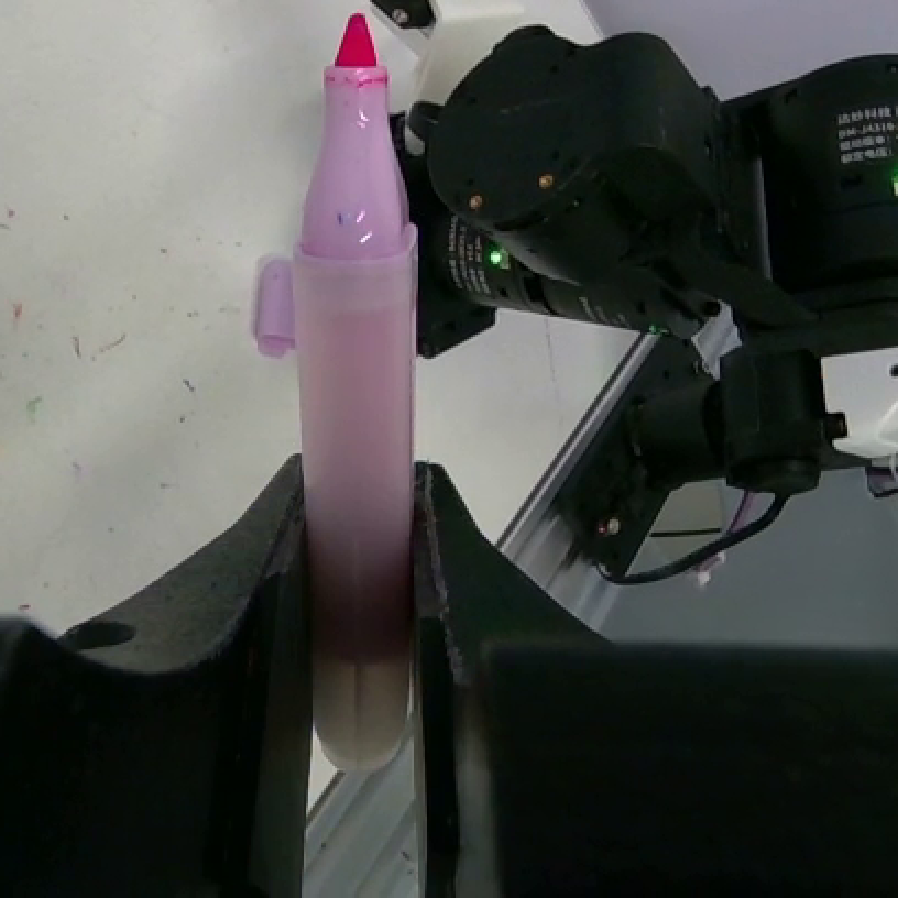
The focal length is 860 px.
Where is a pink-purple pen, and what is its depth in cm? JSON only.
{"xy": [353, 348], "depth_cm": 10.0}
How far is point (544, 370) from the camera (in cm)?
54.7
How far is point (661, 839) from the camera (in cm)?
3.0
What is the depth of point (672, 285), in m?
0.274
